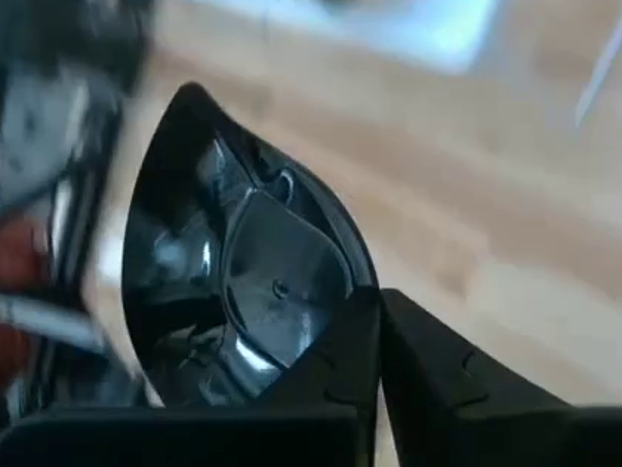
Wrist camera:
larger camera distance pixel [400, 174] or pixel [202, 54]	pixel [202, 54]
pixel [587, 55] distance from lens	27.3 centimetres
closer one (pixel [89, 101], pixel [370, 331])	pixel [370, 331]
